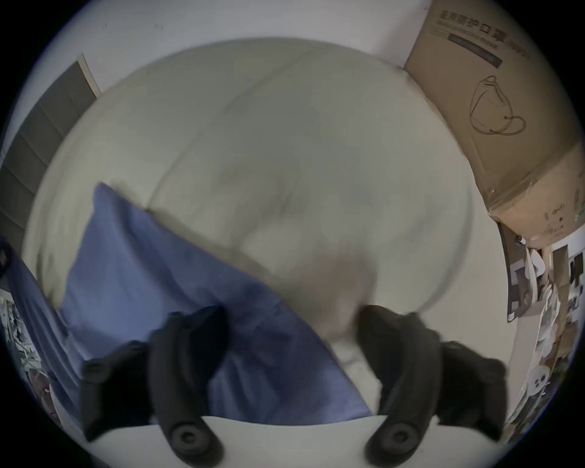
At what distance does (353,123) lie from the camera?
0.14 metres

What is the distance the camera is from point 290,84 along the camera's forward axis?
165 mm

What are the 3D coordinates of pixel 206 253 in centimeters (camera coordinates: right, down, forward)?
(-5.2, 1.2, 9.6)

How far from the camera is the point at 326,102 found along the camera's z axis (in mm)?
152

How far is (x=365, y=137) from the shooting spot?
5.35 inches

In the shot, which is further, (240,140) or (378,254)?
(240,140)

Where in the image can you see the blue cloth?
(151, 260)

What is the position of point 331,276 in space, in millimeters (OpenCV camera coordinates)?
(23, 24, 95)

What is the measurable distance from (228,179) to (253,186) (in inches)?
0.80

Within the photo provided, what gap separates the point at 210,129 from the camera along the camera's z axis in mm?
130

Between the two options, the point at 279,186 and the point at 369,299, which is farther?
the point at 279,186

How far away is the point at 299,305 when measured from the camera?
0.09 m

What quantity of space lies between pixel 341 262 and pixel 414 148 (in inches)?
6.12

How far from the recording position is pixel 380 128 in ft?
0.47

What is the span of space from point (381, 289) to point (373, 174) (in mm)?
86

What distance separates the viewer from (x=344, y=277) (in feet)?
0.31

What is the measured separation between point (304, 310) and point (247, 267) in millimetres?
40

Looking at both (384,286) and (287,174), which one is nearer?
(384,286)
